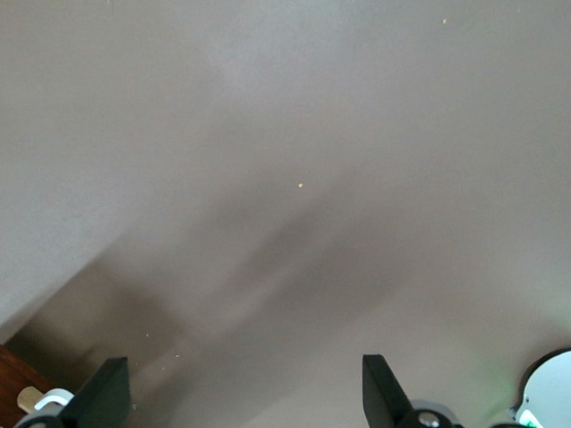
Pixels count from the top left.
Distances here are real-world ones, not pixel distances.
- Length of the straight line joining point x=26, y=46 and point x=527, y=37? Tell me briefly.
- Roughly 56.7 centimeters in a straight line.
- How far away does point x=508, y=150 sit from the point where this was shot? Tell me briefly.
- Around 50.0 centimeters.
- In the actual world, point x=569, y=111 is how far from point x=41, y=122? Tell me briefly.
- Approximately 63.4 centimeters.
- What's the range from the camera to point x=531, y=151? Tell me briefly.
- 50.2 centimeters, roughly.
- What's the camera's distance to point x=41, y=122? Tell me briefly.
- Close to 46.6 centimeters.
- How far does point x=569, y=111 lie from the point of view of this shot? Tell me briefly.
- Maybe 48.7 centimeters.
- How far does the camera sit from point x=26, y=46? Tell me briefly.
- Close to 43.8 centimeters.
